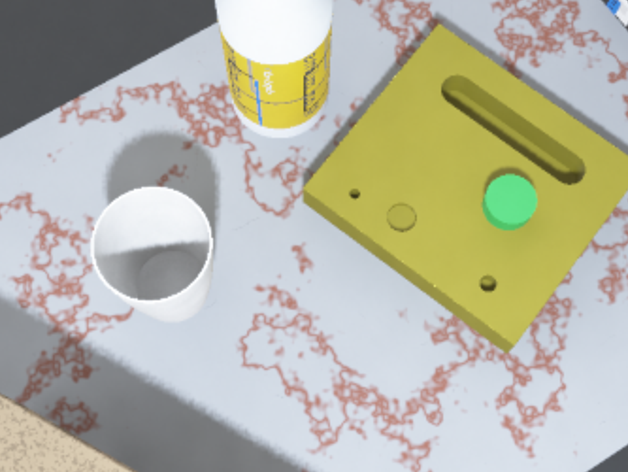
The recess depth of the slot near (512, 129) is 2.3 cm.
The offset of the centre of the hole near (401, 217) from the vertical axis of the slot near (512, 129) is 8.8 cm.
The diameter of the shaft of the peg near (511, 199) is 3.0 cm.
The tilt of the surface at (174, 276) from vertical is 90°.
